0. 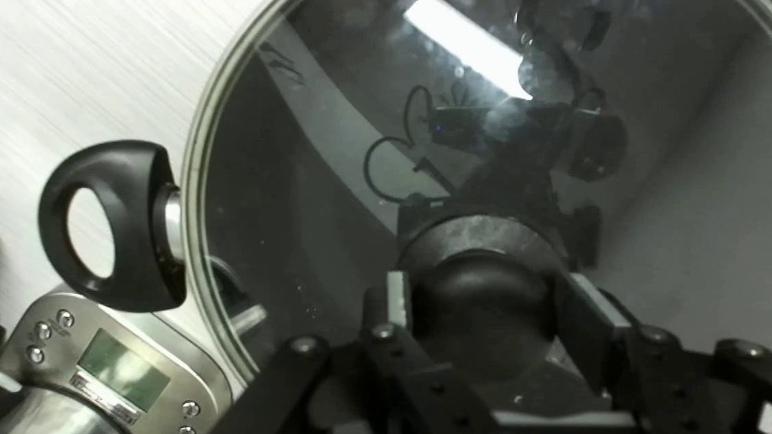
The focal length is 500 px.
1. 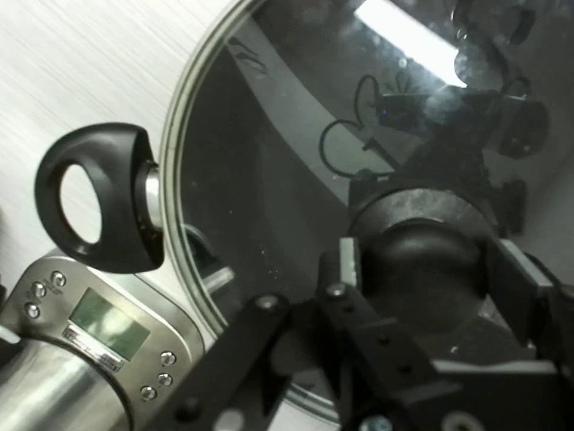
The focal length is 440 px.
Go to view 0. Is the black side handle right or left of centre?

left

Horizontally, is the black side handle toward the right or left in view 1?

left

